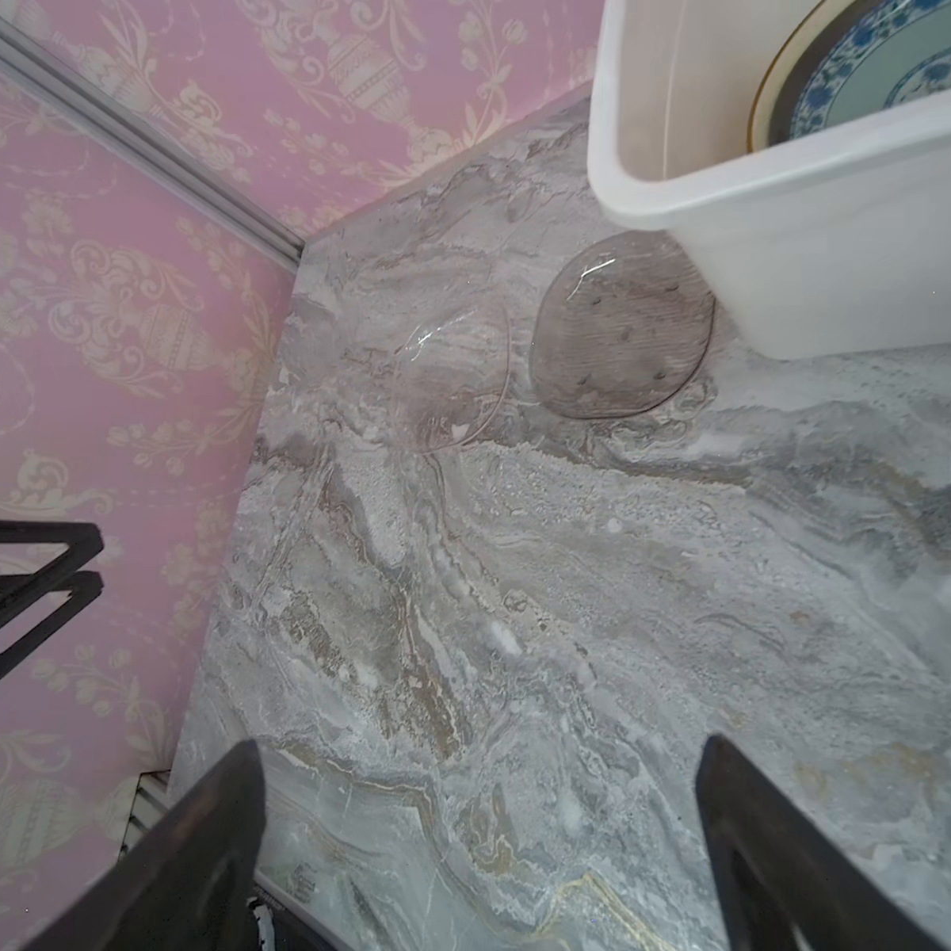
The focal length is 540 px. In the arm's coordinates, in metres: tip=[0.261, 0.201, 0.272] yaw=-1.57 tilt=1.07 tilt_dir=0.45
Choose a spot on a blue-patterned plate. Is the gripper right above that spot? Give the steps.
Blue-patterned plate: at (871, 54)
Spot straight below the gripper: (783, 743)
Offset right in the picture ≈ 0.132 m
Offset up in the picture ≈ 0.320 m
Picture right, in the arm's axes = (cos(yaw), sin(yaw)) = (cos(-1.57), sin(-1.57)) = (0.001, -1.000)
Picture up, in the arm's axes = (-sin(yaw), cos(yaw)) = (1.000, 0.001)
Move = offset right · picture right + offset up · picture up = 0.132 · (0.001, -1.000) + 0.320 · (1.000, 0.001) = (0.320, -0.132) m
Target = tip + move = (0.261, 0.201) + (0.320, -0.132) = (0.581, 0.069) m
Length of the move = √(0.320² + (-0.132)²) = 0.346 m
Lined up (within 0.02 m)? 0.346 ≥ 0.02, so no
